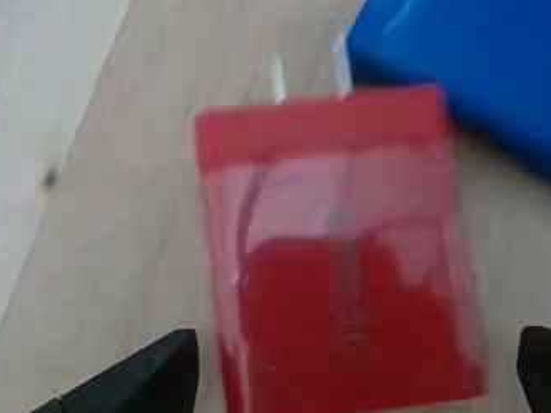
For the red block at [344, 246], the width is 0.047 metres.
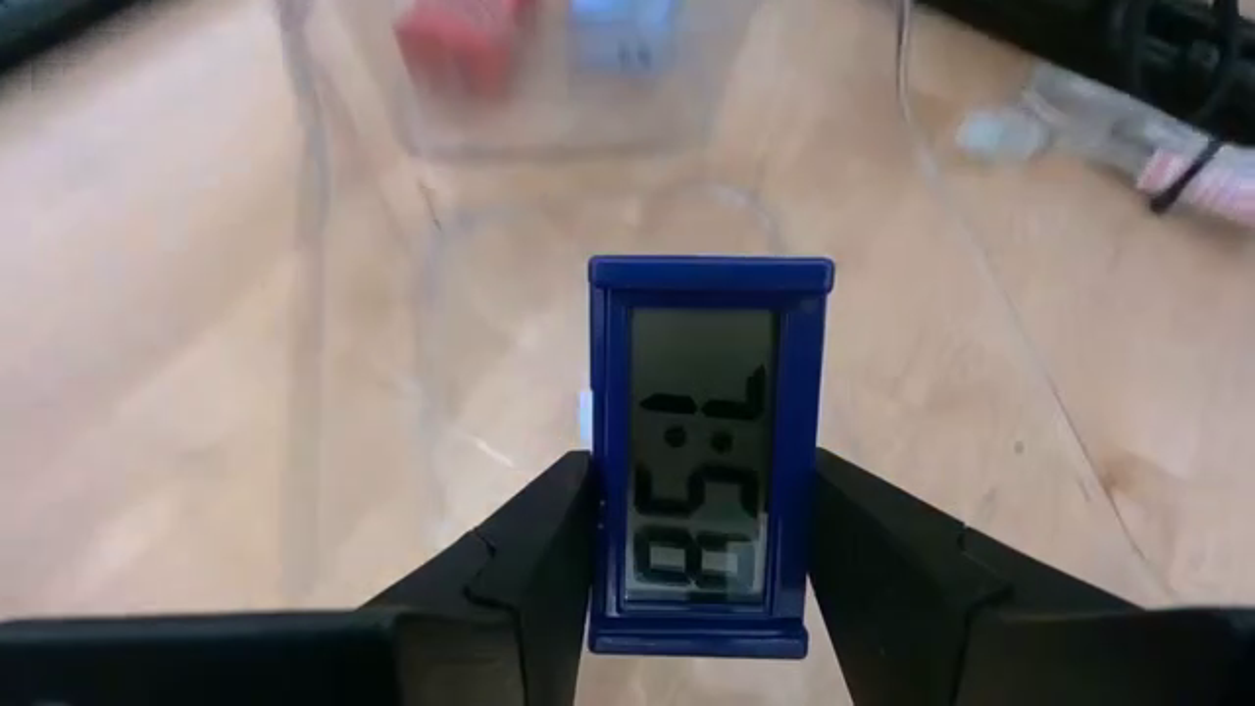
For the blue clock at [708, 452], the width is 0.033 metres.
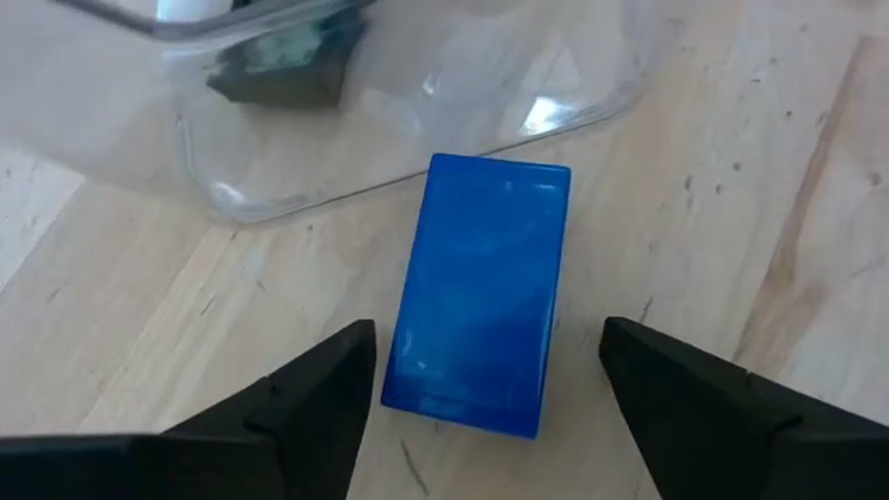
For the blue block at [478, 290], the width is 0.034 metres.
